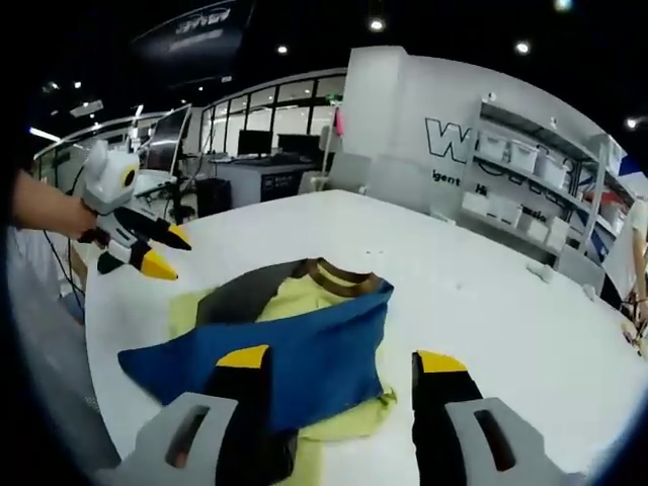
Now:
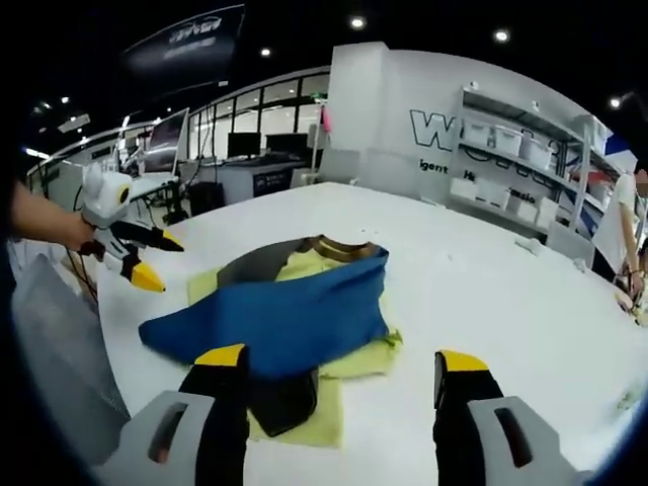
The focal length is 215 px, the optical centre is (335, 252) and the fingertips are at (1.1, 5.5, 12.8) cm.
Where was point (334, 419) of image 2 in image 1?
[313, 481]
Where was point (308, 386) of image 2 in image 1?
[285, 450]
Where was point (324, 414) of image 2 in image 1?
[302, 477]
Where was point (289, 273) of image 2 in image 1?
[277, 305]
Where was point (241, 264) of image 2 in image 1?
[228, 292]
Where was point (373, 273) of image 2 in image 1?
[373, 314]
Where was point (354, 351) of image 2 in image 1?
[341, 413]
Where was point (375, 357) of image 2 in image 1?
[363, 420]
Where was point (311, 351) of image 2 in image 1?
[294, 409]
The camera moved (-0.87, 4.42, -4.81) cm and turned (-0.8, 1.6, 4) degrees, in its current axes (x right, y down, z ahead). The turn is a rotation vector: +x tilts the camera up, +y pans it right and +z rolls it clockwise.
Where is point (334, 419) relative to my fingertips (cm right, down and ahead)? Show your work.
In image 1: (313, 481)
Lens distortion: too large to triangulate
Estimated depth ~ 15.1 cm
Right of the camera ~ -0.1 cm
Down from the camera ~ 15.1 cm
Offset = (right, down, depth) - fingertips = (-0.1, 15.1, 15.1) - (1.1, 5.5, 12.8) = (-1.2, 9.6, 2.3) cm
If I closed now, would that point be between the fingertips? no
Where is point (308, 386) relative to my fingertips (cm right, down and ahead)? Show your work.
In image 1: (285, 450)
Lens distortion: too large to triangulate
Estimated depth ~ 16.9 cm
Right of the camera ~ -2.5 cm
Down from the camera ~ 12.3 cm
Offset = (right, down, depth) - fingertips = (-2.5, 12.3, 16.9) - (1.1, 5.5, 12.8) = (-3.6, 6.8, 4.1) cm
If I closed now, would that point be between the fingertips? no
